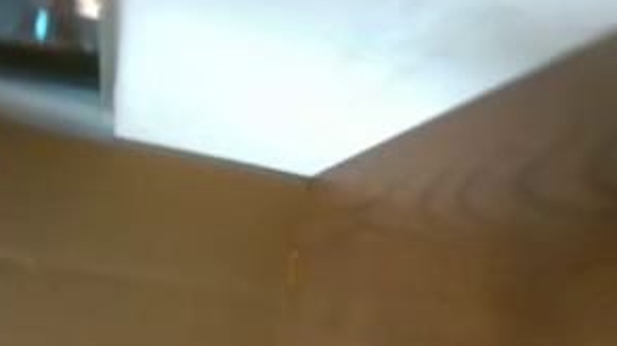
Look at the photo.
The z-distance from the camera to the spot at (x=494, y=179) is 0.620 meters.
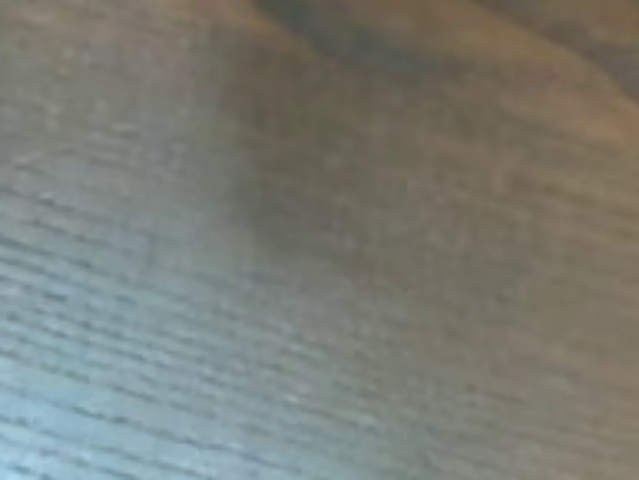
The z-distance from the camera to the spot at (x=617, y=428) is 0.212 meters.
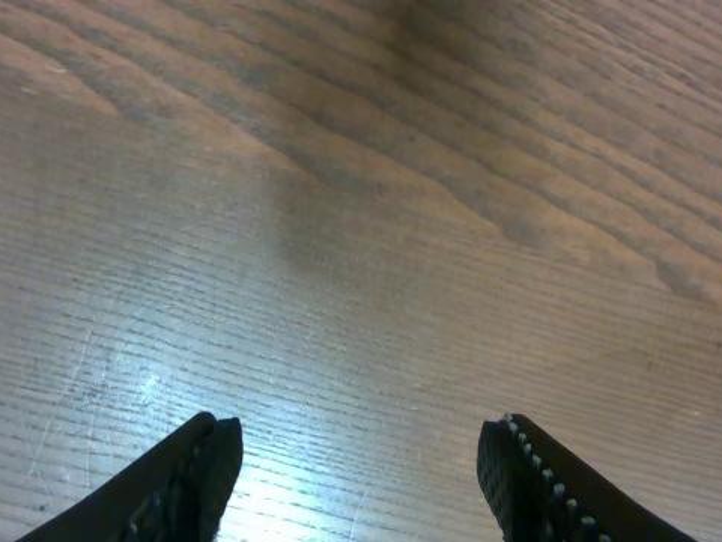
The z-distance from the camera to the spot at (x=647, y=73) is 0.214 meters.
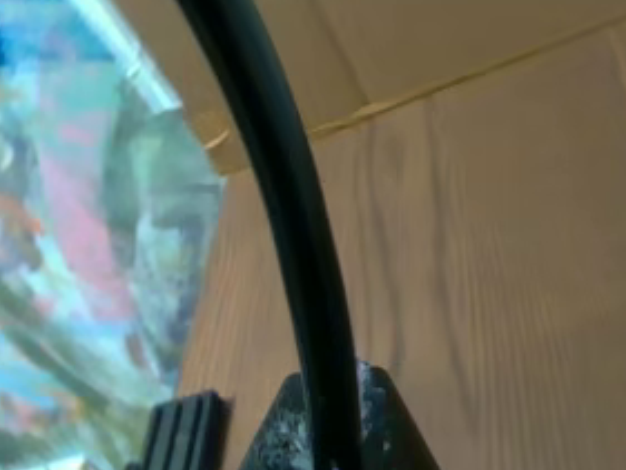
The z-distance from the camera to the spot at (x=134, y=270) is 1.039 meters.
